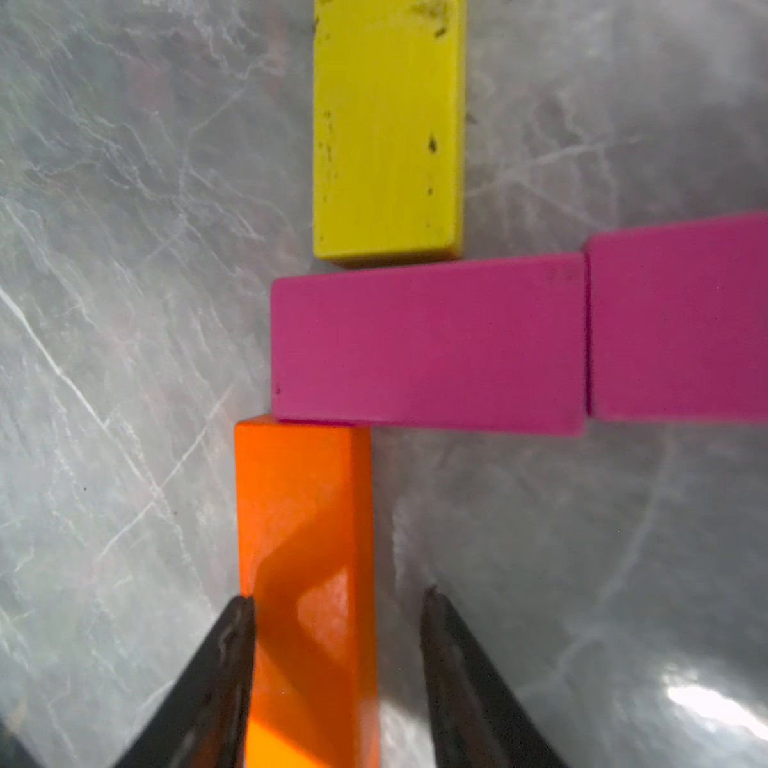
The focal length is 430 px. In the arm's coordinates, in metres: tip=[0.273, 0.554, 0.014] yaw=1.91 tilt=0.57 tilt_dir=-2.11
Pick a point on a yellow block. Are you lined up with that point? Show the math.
Yellow block: pixel (387, 133)
Going straight down, the gripper lands at: (324, 621)
Gap right in the picture ≈ 0.016 m
Gap up in the picture ≈ 0.091 m
Picture right, in the arm's axes = (cos(yaw), sin(yaw)) = (cos(1.91), sin(1.91)) = (-0.333, 0.943)
Picture up, in the arm's axes = (-sin(yaw), cos(yaw)) = (-0.943, -0.333)
Move = gap right * picture right + gap up * picture up = 0.016 * (-0.333, 0.943) + 0.091 * (-0.943, -0.333) = (-0.091, -0.015) m
Target = tip + move = (0.273, 0.554) + (-0.091, -0.015) = (0.182, 0.539) m
Length of the move = sqrt((-0.091)^2 + (-0.015)^2) = 0.092 m
Lined up (within 0.02 m)? 0.092 >= 0.02, so no
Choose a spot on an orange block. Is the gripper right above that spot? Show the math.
Orange block: pixel (306, 519)
Going straight down, the gripper lands at: (324, 621)
Gap right in the picture ≈ 0.002 m
Gap up in the picture ≈ 0.026 m
Picture right, in the arm's axes = (cos(yaw), sin(yaw)) = (cos(1.91), sin(1.91)) = (-0.333, 0.943)
Picture up, in the arm's axes = (-sin(yaw), cos(yaw)) = (-0.943, -0.333)
Move = gap right * picture right + gap up * picture up = 0.002 * (-0.333, 0.943) + 0.026 * (-0.943, -0.333) = (-0.025, -0.007) m
Target = tip + move = (0.273, 0.554) + (-0.025, -0.007) = (0.248, 0.547) m
Length of the move = sqrt((-0.025)^2 + (-0.007)^2) = 0.026 m
Lined up (within 0.02 m)? 0.026 >= 0.02, so no
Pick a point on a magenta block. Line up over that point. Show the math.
Magenta block: pixel (428, 346)
Going straight down, the gripper lands at: (324, 621)
Gap right in the picture ≈ 0.024 m
Gap up in the picture ≈ 0.056 m
Picture right, in the arm's axes = (cos(yaw), sin(yaw)) = (cos(1.91), sin(1.91)) = (-0.333, 0.943)
Picture up, in the arm's axes = (-sin(yaw), cos(yaw)) = (-0.943, -0.333)
Move = gap right * picture right + gap up * picture up = 0.024 * (-0.333, 0.943) + 0.056 * (-0.943, -0.333) = (-0.061, 0.004) m
Target = tip + move = (0.273, 0.554) + (-0.061, 0.004) = (0.212, 0.558) m
Length of the move = sqrt((-0.061)^2 + 0.004^2) = 0.061 m
Already lined up (within 0.02 m)? 0.061 >= 0.02, so no
